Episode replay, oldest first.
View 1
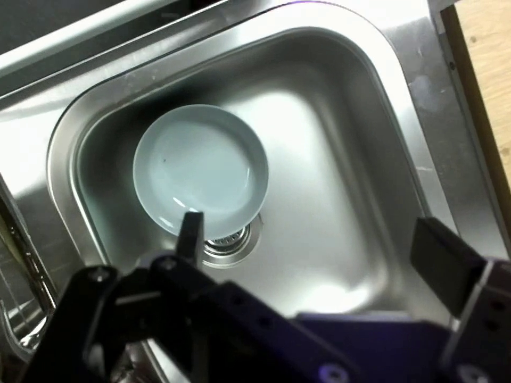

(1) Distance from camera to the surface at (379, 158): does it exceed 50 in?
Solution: nope
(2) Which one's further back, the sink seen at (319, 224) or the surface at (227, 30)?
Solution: the sink seen at (319, 224)
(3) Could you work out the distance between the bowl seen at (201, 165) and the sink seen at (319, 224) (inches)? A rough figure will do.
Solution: 8 in
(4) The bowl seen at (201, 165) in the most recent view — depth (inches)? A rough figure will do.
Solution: 22 in
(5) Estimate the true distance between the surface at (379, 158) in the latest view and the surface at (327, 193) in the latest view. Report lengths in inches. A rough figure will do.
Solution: 4 in
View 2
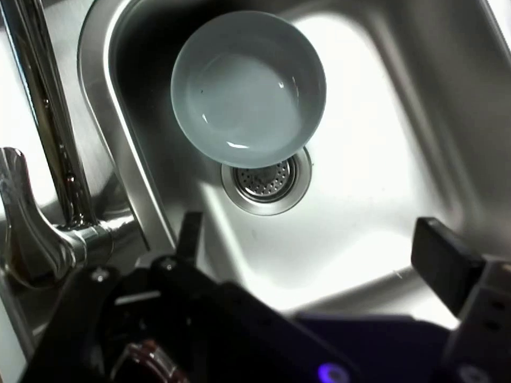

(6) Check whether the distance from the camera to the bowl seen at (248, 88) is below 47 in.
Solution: yep
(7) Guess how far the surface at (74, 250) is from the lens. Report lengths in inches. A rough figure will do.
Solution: 11 in
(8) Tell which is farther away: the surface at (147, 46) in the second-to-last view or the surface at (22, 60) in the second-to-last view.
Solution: the surface at (147, 46) in the second-to-last view
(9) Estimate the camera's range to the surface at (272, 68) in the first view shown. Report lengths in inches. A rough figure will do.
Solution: 20 in
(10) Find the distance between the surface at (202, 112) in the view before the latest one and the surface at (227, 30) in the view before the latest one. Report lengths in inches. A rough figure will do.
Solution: 5 in
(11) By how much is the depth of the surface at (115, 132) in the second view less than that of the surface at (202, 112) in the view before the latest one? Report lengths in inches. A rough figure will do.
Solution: 6 in
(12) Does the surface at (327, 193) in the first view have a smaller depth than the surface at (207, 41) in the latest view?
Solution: nope
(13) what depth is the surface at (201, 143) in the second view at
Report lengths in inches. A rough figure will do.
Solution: 18 in
